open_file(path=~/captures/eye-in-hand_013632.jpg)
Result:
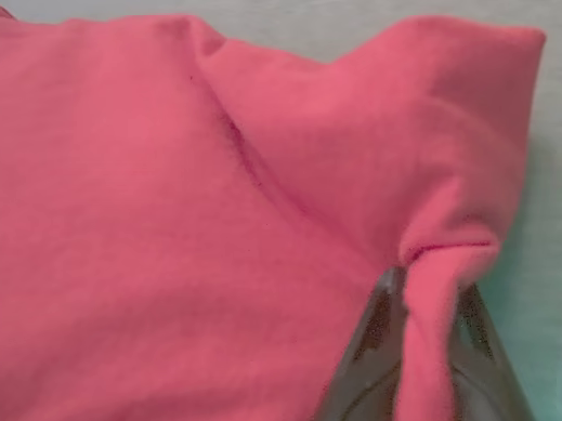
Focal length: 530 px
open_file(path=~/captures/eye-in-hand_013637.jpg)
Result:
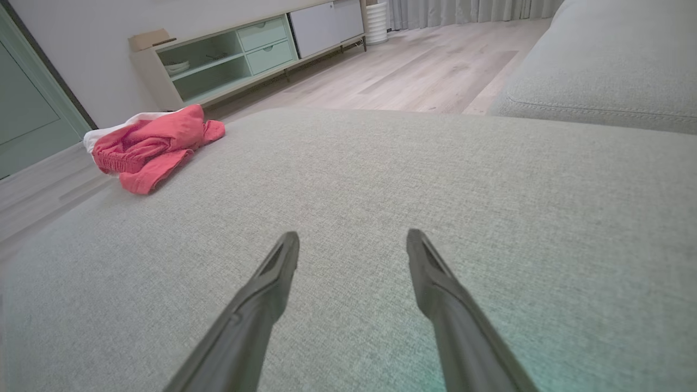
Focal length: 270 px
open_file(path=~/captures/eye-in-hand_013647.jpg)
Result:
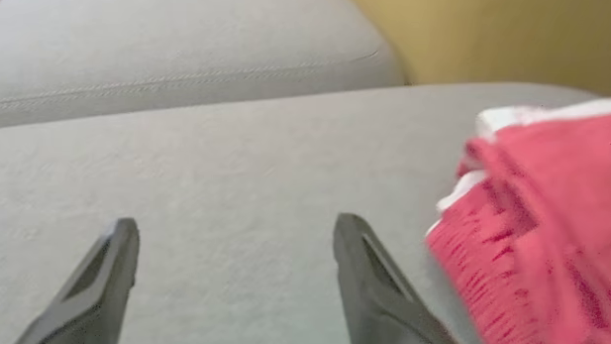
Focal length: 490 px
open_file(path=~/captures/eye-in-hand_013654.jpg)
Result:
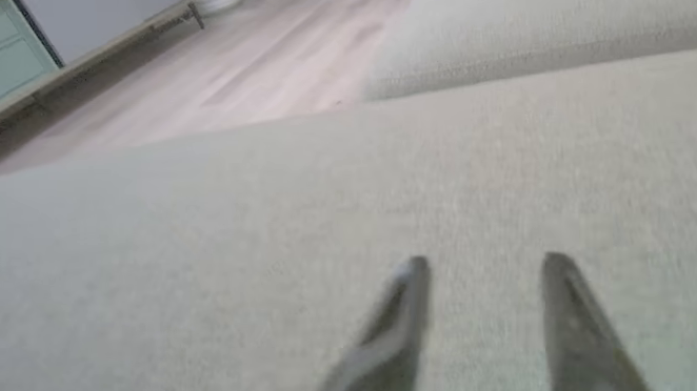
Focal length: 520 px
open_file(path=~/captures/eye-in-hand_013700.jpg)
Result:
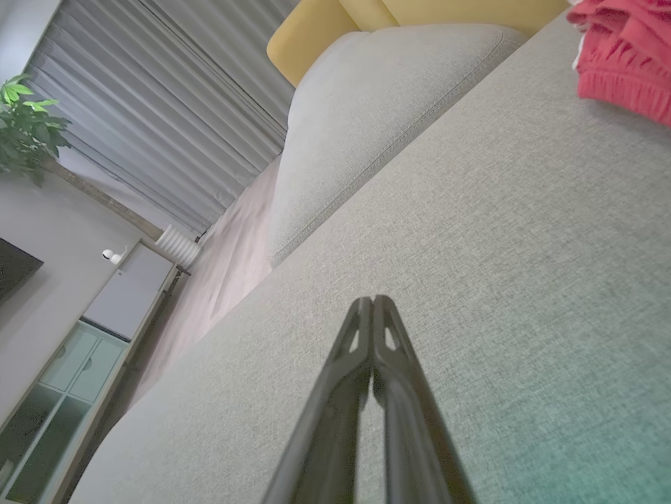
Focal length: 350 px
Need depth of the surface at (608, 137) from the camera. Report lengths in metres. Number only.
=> 0.162
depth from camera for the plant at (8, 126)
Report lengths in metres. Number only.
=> 2.628
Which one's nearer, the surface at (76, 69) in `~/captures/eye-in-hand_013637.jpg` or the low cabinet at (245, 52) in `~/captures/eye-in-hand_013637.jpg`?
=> surface at (76, 69) in `~/captures/eye-in-hand_013637.jpg`
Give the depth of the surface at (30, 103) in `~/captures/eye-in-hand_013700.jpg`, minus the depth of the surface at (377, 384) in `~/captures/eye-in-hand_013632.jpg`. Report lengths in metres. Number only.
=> 2.731
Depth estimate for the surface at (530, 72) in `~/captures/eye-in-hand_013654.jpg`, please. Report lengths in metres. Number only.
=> 0.501
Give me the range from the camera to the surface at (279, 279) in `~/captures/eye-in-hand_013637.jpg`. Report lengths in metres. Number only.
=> 0.084
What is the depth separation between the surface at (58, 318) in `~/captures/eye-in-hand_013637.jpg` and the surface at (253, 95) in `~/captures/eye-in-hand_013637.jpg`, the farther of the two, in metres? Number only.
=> 1.976
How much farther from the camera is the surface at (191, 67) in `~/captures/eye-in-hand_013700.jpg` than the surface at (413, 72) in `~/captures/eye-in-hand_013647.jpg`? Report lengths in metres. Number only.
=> 2.738
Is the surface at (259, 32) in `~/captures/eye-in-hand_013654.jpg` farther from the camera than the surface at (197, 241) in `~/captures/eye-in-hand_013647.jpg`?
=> Yes.
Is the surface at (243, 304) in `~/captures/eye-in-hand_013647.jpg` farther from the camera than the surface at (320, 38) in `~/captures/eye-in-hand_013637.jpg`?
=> No.
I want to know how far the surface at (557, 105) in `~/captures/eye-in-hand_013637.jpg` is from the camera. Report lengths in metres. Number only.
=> 0.373
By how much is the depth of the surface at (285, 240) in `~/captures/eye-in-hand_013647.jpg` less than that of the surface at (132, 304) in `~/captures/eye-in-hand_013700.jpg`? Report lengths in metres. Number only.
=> 2.279
